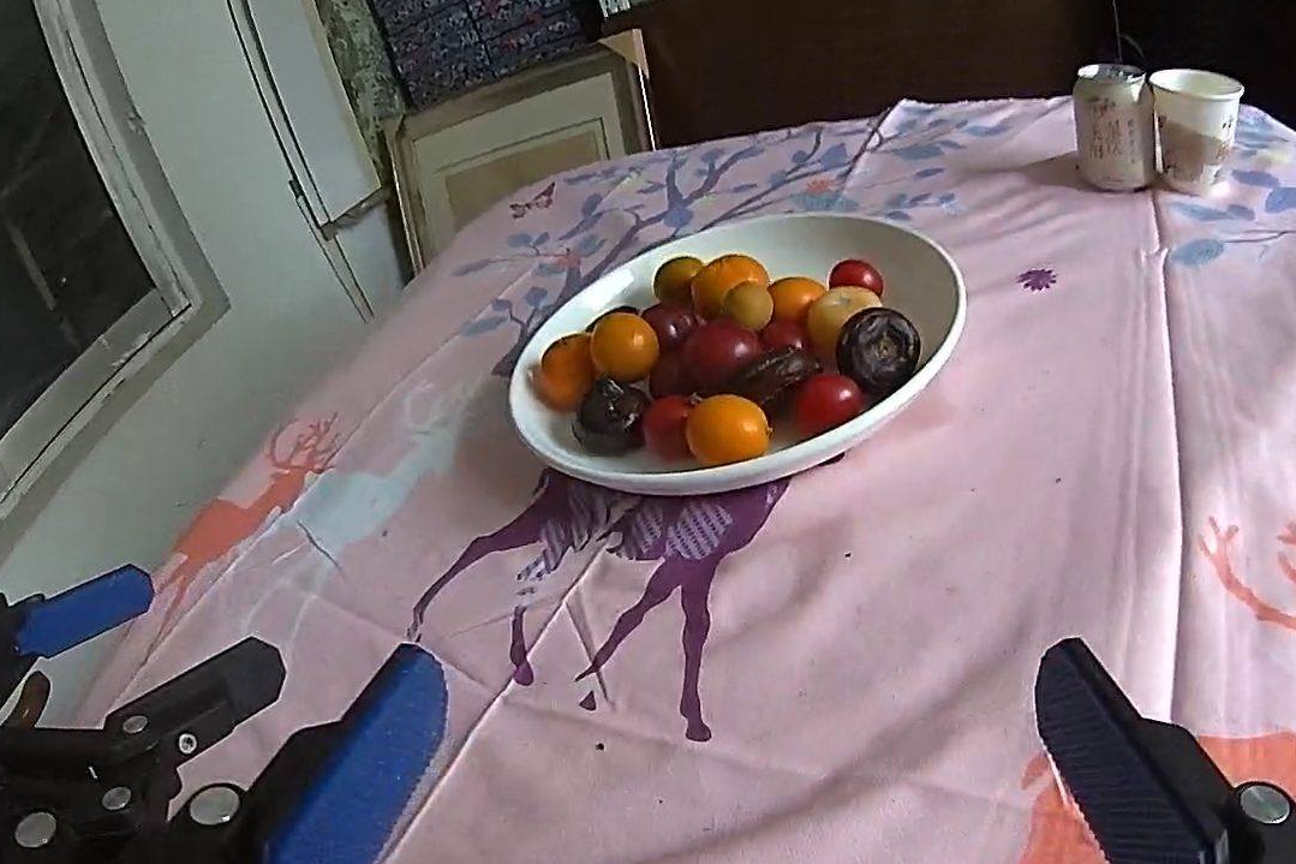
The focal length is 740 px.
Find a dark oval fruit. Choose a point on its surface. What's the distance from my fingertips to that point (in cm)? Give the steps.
Where the fingertips would meet: at (750, 646), depth ≈ 12.9 cm
Dark oval fruit: at (882, 341), depth ≈ 34.5 cm
Ahead = object depth − fingertip depth = 34.5 − 12.9 = 21.6 cm
Right of the fingertips ≈ 6.4 cm
Down from the fingertips ≈ -8.4 cm
Straight-line distance = √(ahead² + right² + down²) = √(21.6² + 6.4² + (-8.4)²) = 24.0 cm
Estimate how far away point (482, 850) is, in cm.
22.8
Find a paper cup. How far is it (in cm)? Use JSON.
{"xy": [1195, 107], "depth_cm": 41.2}
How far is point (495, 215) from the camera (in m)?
0.799
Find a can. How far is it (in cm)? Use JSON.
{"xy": [1109, 96], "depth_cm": 44.8}
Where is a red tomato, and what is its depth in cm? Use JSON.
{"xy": [829, 400], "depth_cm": 33.4}
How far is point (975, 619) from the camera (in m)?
0.260
